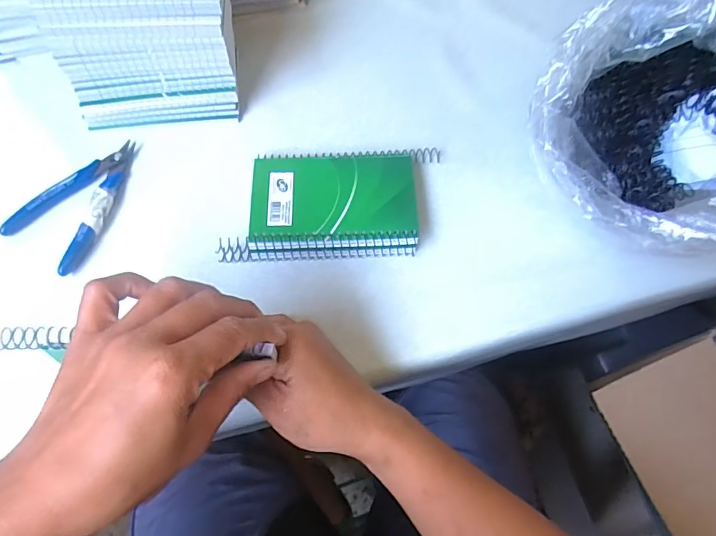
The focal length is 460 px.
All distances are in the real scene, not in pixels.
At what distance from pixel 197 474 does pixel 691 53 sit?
1.793 feet

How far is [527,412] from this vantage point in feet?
2.83

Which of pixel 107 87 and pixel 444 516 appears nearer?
pixel 444 516

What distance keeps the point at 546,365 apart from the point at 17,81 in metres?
0.88

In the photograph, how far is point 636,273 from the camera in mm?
351

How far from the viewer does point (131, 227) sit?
37.3cm

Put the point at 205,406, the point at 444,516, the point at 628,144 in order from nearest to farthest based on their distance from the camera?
the point at 205,406 → the point at 444,516 → the point at 628,144

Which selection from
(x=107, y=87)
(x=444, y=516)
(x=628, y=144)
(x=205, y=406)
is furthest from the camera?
(x=107, y=87)

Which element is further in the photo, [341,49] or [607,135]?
[341,49]

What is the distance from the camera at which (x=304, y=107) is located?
0.43 metres

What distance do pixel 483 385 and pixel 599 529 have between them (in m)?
0.56

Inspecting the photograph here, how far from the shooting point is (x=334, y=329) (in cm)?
33.8

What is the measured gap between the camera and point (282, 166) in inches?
14.89

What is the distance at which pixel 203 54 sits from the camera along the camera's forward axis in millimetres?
366

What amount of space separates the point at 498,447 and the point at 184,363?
36.9 centimetres

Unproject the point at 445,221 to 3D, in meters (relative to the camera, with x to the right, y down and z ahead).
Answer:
(0.072, -0.038, 0.379)

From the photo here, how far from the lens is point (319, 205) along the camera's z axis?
1.187ft

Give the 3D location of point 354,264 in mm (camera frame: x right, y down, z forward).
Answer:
(-3, -3, 359)

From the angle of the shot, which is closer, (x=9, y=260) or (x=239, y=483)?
(x=9, y=260)

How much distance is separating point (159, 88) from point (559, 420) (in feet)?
2.76

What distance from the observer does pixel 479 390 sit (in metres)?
0.49

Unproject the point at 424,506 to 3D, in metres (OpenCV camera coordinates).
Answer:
(0.039, 0.141, 0.271)
